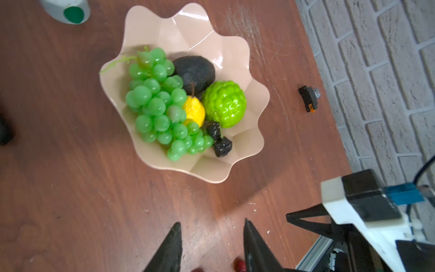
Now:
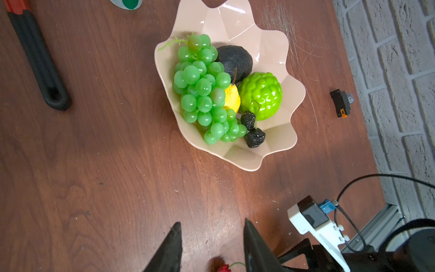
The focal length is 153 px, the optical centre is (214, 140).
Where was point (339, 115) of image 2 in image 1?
[308, 110]
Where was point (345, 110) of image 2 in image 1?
[312, 105]
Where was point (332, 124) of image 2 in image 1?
[302, 119]
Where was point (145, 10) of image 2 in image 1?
[94, 23]
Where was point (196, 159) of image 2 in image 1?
[166, 174]
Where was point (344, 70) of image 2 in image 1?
[310, 66]
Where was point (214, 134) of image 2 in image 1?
[175, 152]
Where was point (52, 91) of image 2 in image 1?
out of view
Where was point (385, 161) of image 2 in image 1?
[354, 147]
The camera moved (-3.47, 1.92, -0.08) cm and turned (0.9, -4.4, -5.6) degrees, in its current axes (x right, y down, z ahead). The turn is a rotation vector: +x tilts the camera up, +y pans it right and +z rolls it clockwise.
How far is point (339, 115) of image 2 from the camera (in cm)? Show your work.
In image 1: (308, 110)
Lens distortion: small
Without the rotation = (308, 110) rotated by (-0.9, 4.4, 5.6) degrees = (327, 121)
Shift in x = 327 - 339 = -12 px
Pixels from centre = 327 - 214 = 113 px
Depth = (focal length * move right - pixels from centre * move ahead) / shift = (153 * (-3.47) - 113 * (-0.08)) / (-12) = (-530.91 - (-9.04)) / (-12) = -521.87 / (-12) = 43.5 cm
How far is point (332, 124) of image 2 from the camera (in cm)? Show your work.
In image 1: (302, 119)
Lens distortion: small
Without the rotation = (302, 119) rotated by (-0.9, 4.4, 5.6) degrees = (320, 130)
Shift in x = 320 - 332 = -12 px
Pixels from centre = 320 - 214 = 106 px
Depth = (focal length * move right - pixels from centre * move ahead) / shift = (153 * (-3.47) - 106 * (-0.08)) / (-12) = (-530.91 - (-8.48)) / (-12) = -522.43 / (-12) = 43.5 cm
